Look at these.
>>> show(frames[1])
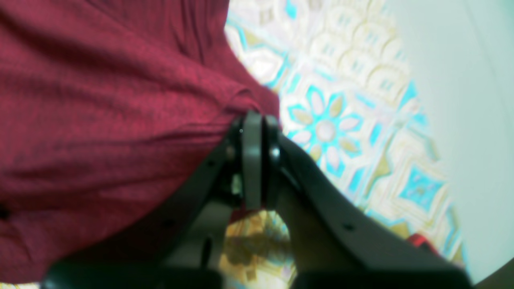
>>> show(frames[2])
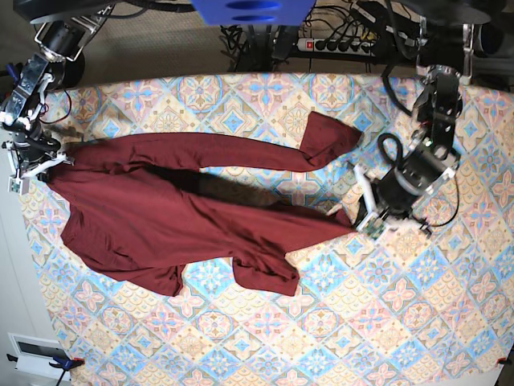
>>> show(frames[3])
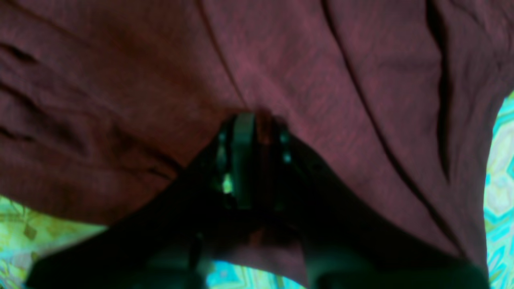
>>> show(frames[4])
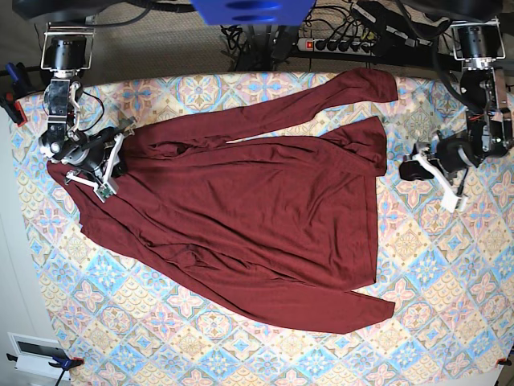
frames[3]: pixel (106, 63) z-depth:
0.098 metres
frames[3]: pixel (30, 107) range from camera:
0.096 metres
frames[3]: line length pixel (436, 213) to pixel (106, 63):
0.194 metres
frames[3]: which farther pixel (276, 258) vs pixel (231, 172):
pixel (276, 258)
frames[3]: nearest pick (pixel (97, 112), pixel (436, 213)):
pixel (97, 112)
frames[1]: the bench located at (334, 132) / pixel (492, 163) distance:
0.146 metres
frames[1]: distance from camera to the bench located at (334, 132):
0.183 metres
